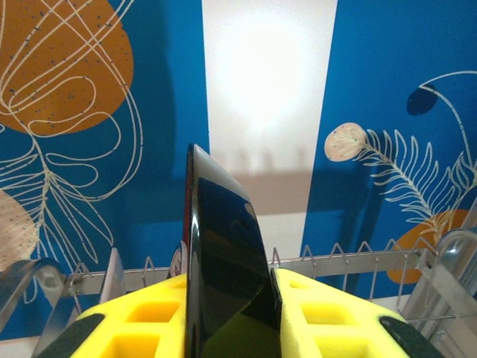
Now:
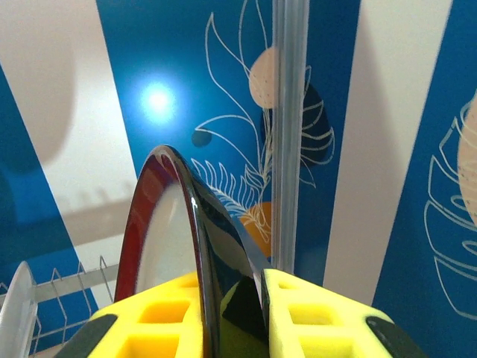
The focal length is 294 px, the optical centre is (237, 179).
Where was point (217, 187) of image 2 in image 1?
[410, 177]
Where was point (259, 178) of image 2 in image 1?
[470, 175]
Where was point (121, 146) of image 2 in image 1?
[313, 95]
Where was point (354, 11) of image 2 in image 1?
out of view
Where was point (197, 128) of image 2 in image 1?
[421, 85]
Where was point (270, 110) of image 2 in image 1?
out of view
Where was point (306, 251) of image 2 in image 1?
out of view
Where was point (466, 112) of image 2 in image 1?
out of view
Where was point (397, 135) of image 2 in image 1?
out of view
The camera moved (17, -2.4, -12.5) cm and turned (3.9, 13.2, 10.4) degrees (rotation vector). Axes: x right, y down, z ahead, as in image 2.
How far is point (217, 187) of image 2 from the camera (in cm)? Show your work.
Match in image 1: (410, 177)
Lens distortion: small
Corrected for the turn = (410, 177) rotated by (-3.9, -13.2, -10.4) degrees = (327, 174)
Disparity in x = 327 − 217 = 110 px
Pixels from centre = 327 − 237 = 90 px
Depth = (focal length × move right − pixels from centre × move ahead) / disparity = (294 × 17 − 90 × (-12.5)) / 110 = (4998 − (-1125)) / 110 = 6123 / 110 = 55.7 cm
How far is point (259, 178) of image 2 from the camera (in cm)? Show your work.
Match in image 1: (470, 175)
Lens distortion: small
Corrected for the turn = (470, 175) rotated by (-3.9, -13.2, -10.4) degrees = (373, 163)
Disparity in x = 373 − 259 = 114 px
Pixels from centre = 373 − 237 = 136 px
Depth = (focal length × move right − pixels from centre × move ahead) / disparity = (294 × 17 − 136 × (-12.5)) / 114 = (4998 − (-1700)) / 114 = 6698 / 114 = 58.8 cm
